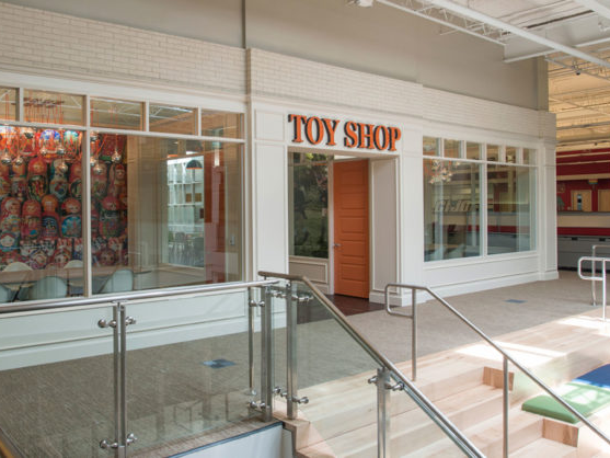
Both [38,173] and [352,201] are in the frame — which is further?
[352,201]

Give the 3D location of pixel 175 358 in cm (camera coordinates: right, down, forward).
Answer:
(-82, 82, 380)

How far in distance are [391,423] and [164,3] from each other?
5.34m

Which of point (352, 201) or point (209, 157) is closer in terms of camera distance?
point (209, 157)

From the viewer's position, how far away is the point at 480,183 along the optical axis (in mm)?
10942

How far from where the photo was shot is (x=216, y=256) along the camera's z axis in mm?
7266

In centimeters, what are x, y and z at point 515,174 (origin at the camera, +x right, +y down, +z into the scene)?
(424, -109, 1174)

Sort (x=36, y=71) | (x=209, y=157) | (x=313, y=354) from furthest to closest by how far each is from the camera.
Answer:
(x=209, y=157)
(x=36, y=71)
(x=313, y=354)

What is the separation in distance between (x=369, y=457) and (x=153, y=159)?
14.0ft

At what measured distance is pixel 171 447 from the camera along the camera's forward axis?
3767 mm

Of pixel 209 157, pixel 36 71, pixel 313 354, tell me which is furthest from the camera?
pixel 209 157

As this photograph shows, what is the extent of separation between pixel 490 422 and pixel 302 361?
2.20 m

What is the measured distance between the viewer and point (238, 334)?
4.17 meters

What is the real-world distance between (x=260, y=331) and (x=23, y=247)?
2.94 metres

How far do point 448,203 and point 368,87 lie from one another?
280cm

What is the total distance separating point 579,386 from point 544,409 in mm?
986

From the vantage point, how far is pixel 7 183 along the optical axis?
19.0 feet

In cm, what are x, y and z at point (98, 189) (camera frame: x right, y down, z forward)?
(-216, -42, 630)

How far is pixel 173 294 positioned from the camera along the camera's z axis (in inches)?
148

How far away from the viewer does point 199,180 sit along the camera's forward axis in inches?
280

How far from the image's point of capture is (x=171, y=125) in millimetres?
6842

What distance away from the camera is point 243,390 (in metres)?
4.26

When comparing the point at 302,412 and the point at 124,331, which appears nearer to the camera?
the point at 124,331
